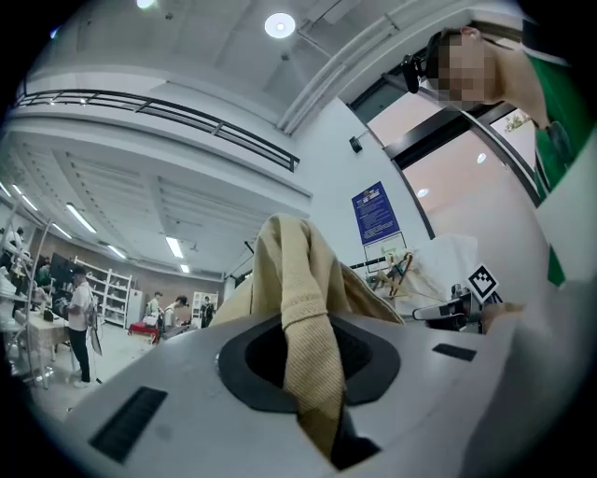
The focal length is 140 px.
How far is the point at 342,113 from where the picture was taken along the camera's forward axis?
1656 mm

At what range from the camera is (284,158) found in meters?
2.23

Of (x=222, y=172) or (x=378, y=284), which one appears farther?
(x=222, y=172)

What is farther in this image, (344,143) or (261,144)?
(261,144)

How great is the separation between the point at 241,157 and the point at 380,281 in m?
1.60

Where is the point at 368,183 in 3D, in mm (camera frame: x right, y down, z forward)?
(584, -476, 1101)

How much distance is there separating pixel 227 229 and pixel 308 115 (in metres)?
2.87

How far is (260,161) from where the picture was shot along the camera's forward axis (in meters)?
1.39

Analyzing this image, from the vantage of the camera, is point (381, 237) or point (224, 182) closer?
point (381, 237)

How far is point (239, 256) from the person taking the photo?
372.6 cm

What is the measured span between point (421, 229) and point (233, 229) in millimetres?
2651

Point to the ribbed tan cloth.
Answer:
(303,317)

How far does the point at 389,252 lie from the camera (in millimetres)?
846

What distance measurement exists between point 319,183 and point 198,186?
1392 mm

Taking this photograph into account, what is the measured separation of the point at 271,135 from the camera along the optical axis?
8.210 feet

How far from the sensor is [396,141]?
1.10 m

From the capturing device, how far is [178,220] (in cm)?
205.2

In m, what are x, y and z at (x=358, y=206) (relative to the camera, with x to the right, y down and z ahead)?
(0.494, -0.273, 1.144)
